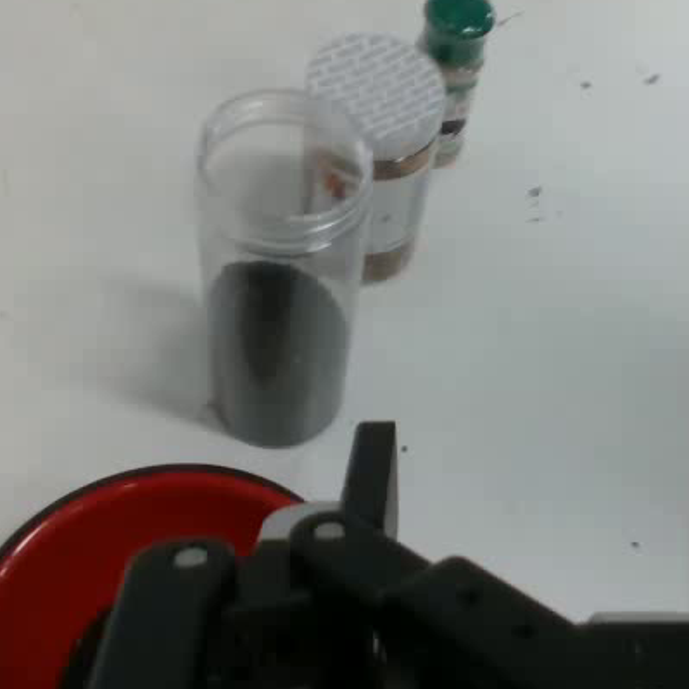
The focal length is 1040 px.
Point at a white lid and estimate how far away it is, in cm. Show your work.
Position in the image: (389, 85)
Opposite edges: (334, 40), (433, 138)
Size in the image = √((433 − 334)² + (138 − 40)²) = 139 px
Real size ≈ 6.4 cm
Distance = focal length × real size / size in the image = 1040 × 6.4 / 139 = 47.9 cm
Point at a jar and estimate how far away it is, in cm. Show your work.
Position in the image: (285, 161)
Opposite edges: (202, 268), (361, 268)
Size in the image = 361 − 202 = 159 px
Real size ≈ 6.0 cm
Distance = focal length × real size / size in the image = 1040 × 6.0 / 159 = 39.2 cm
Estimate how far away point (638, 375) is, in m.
0.55
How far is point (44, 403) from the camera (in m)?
0.49
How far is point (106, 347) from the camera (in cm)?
50.8
